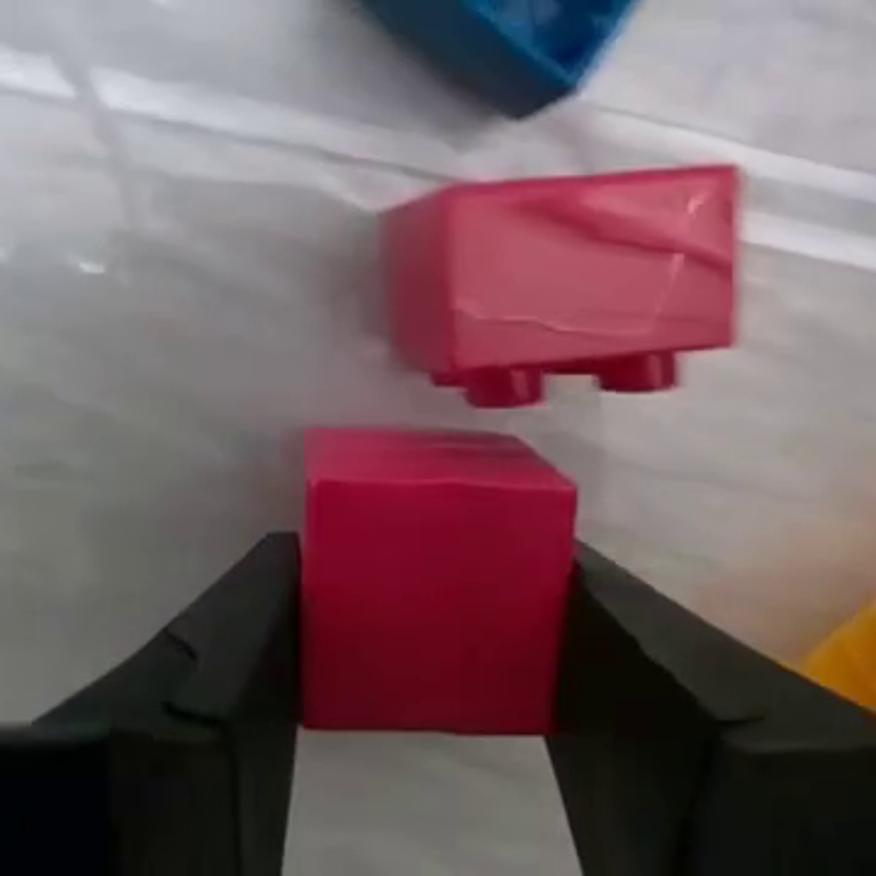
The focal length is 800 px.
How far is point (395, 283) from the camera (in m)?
0.106
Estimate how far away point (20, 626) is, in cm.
11.6
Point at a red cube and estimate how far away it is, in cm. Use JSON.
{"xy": [436, 543], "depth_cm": 8.5}
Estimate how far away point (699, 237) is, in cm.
8.1
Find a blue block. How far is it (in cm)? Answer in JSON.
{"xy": [519, 47], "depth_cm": 8.9}
